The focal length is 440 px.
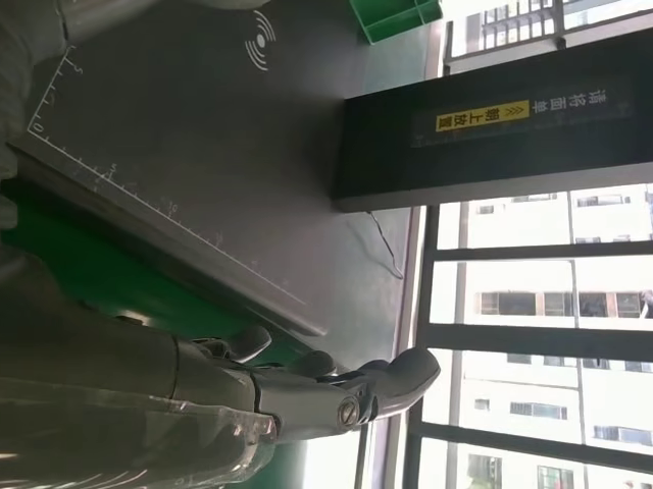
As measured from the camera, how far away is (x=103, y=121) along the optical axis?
0.812 ft

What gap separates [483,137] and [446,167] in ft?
0.16

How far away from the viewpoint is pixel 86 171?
23.4 cm

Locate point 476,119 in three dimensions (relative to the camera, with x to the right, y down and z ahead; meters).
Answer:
(0.161, -0.134, 0.473)

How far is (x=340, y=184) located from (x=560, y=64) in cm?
26.1

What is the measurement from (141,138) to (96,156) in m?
0.04

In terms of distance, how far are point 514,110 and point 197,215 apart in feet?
1.12

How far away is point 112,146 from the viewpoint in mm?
252

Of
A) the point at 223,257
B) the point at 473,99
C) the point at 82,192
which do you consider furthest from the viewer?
the point at 473,99

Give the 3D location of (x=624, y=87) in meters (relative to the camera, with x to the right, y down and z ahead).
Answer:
(0.277, -0.147, 0.412)

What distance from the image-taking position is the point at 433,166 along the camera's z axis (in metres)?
0.48

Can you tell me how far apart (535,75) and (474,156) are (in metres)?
0.11

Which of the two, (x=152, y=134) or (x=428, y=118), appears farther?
(x=428, y=118)

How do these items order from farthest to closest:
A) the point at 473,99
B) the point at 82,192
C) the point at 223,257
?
the point at 473,99 > the point at 223,257 > the point at 82,192

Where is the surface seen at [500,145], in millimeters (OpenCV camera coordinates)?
(176, -101, 447)

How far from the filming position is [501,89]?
47.5 centimetres

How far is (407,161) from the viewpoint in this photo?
494mm

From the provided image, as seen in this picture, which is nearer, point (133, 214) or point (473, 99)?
point (133, 214)

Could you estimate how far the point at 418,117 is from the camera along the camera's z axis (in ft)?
1.68

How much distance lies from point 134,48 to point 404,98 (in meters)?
0.34

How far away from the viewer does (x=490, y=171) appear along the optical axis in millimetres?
442

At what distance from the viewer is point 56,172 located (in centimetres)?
22.0

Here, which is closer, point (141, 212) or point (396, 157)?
point (141, 212)
